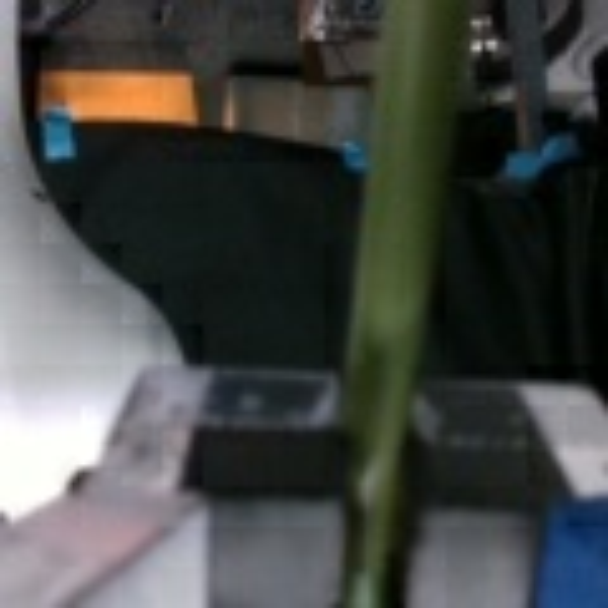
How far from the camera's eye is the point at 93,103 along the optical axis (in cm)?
215.5

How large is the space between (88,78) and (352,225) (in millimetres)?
1393

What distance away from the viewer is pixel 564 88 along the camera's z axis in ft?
5.855

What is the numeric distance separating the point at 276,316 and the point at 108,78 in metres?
1.389

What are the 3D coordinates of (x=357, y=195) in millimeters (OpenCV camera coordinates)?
(40, -187, 1081)

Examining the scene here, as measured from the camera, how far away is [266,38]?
1985 mm

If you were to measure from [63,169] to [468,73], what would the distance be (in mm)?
1308

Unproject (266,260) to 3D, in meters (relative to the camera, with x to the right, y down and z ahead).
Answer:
(-0.087, -0.093, 1.069)

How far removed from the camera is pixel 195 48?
202.0 cm

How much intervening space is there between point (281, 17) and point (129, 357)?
1.806 meters

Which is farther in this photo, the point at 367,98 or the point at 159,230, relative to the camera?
the point at 367,98

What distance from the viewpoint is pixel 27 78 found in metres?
1.771

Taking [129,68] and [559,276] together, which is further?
[129,68]

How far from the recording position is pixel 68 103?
214.7cm

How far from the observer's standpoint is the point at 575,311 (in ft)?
3.327

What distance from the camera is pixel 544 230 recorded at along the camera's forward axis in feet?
3.630

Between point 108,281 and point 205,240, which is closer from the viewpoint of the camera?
point 108,281
